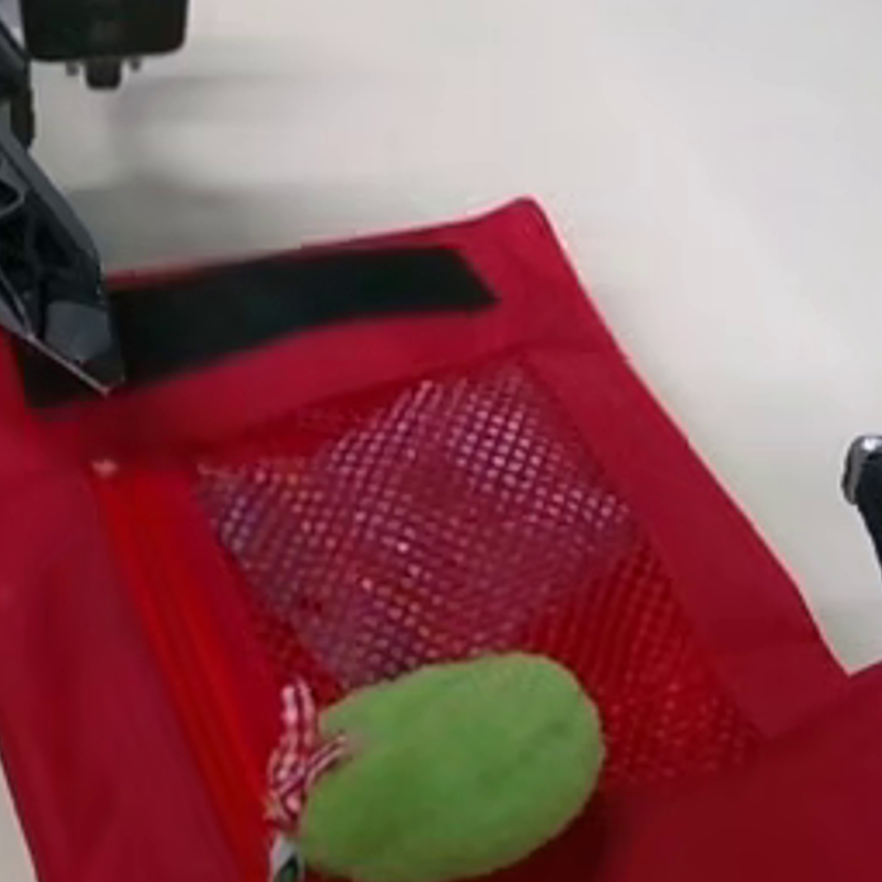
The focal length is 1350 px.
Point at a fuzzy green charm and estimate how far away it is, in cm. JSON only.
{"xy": [472, 759], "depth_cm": 22.6}
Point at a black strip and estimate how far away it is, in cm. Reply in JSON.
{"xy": [195, 319], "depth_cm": 33.4}
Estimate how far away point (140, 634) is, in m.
0.28
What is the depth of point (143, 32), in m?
0.34
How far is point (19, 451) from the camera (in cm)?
30.4
